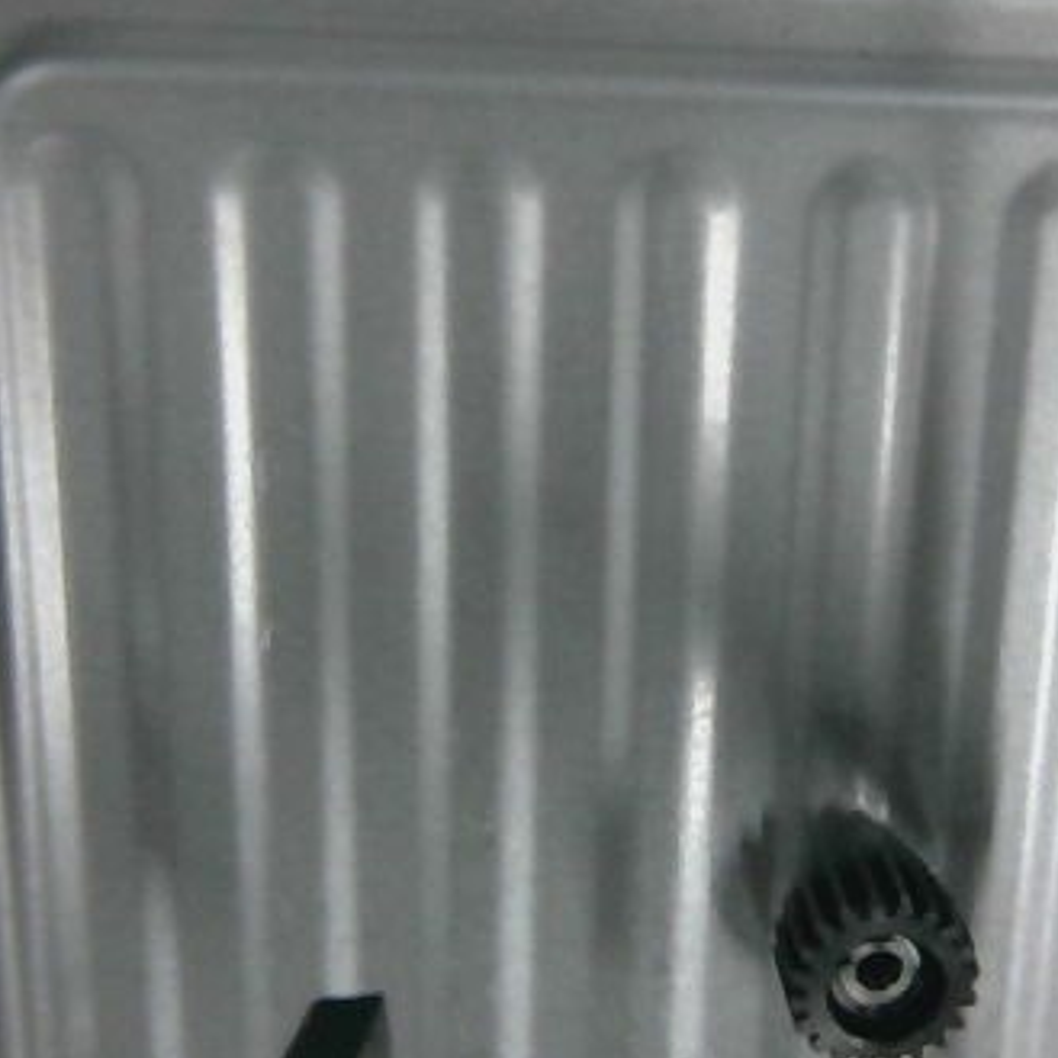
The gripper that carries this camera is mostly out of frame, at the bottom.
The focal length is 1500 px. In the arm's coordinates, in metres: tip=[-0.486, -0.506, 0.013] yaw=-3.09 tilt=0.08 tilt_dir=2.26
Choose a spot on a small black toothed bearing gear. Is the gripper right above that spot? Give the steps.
Small black toothed bearing gear: at (876, 959)
Going straight down, the gripper lands at: (776, 1015)
Offset right in the picture: about 0.011 m
Offset up in the picture: about 0.005 m
Picture right, in the arm's axes = (cos(yaw), sin(yaw)) = (cos(-3.09), sin(-3.09)) = (-0.999, -0.052)
Picture up, in the arm's axes = (-sin(yaw), cos(yaw)) = (0.052, -0.999)
Move = offset right * picture right + offset up * picture up = 0.011 * (-0.999, -0.052) + 0.005 * (0.052, -0.999) = (-0.011, -0.006) m
New position = tip + move = (-0.486, -0.506) + (-0.011, -0.006) = (-0.497, -0.512) m
Distance to move = sqrt((-0.011)^2 + (-0.006)^2) = 0.013 m
Lined up (within 0.02 m)? 0.013 < 0.02, so yes
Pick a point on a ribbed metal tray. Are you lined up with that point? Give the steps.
Ribbed metal tray: at (413, 355)
Going straight down, the gripper lands at: (776, 1015)
Offset right in the picture: about -0.036 m
Offset up in the picture: about 0.073 m
Picture right, in the arm's axes = (cos(yaw), sin(yaw)) = (cos(-3.09), sin(-3.09)) = (-0.999, -0.052)
Picture up, in the arm's axes = (-sin(yaw), cos(yaw)) = (0.052, -0.999)
Move = offset right * picture right + offset up * picture up = -0.036 * (-0.999, -0.052) + 0.073 * (0.052, -0.999) = (0.040, -0.071) m
New position = tip + move = (-0.486, -0.506) + (0.040, -0.071) = (-0.446, -0.577) m
Distance to move = sqrt(0.040^2 + (-0.071)^2) = 0.081 m
Lined up (within 0.02 m)? 0.081 >= 0.02, so no
